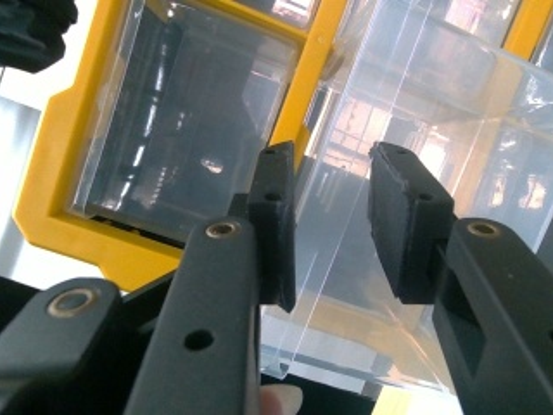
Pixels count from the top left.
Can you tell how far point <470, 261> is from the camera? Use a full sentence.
By my estimate, point <470, 261> is 6.9 centimeters from the camera.
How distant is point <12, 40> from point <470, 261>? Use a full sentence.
The direct distance between point <470, 261> and point <12, 40> works out to 174.4 centimeters.
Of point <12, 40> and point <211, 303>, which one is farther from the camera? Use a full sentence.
Between point <211, 303> and point <12, 40>, the one lying at greater depth is point <12, 40>.
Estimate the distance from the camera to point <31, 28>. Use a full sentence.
The camera is separated from point <31, 28> by 133.1 centimeters.
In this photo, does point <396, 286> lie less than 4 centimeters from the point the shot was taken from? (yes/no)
no
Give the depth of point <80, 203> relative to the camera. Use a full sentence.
Along the camera's viewing axis, point <80, 203> is 18.2 centimeters out.
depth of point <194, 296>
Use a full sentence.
Looking through the camera, point <194, 296> is about 6.3 centimeters away.
